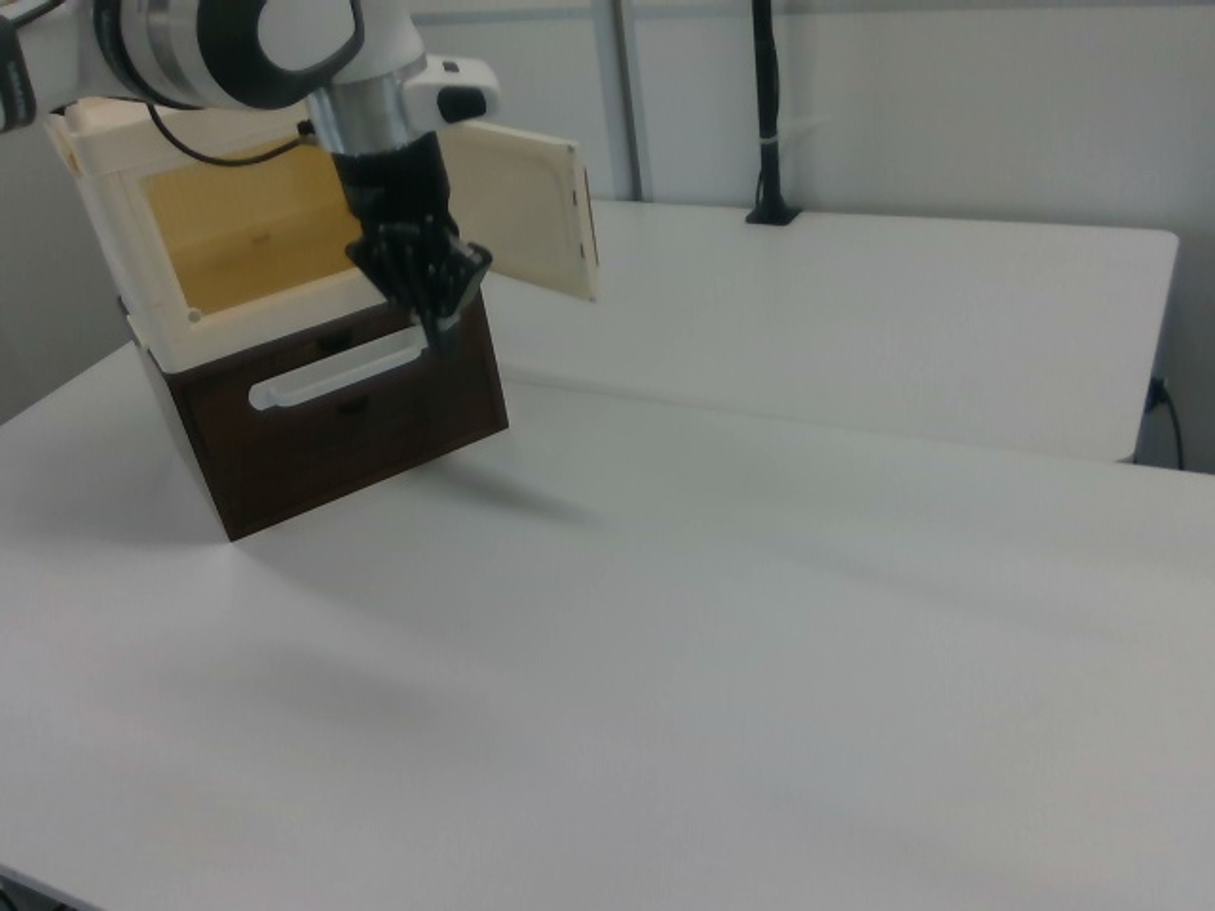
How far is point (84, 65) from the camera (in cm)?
70.4
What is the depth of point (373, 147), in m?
0.772
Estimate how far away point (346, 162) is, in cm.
80.3
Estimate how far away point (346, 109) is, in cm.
75.7
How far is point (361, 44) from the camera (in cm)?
73.3
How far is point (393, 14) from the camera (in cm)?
74.4
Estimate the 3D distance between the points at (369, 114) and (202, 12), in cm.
13.6
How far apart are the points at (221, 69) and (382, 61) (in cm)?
12.0
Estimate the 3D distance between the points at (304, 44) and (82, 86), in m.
0.148
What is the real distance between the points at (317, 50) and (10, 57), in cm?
17.2
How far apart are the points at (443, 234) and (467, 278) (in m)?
0.035
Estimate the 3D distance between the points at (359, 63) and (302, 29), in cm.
6.9
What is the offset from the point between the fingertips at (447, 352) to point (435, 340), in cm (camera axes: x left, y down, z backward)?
0.6, -0.7, 1.8
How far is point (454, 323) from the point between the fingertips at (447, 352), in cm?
3.1
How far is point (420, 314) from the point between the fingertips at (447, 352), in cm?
4.2
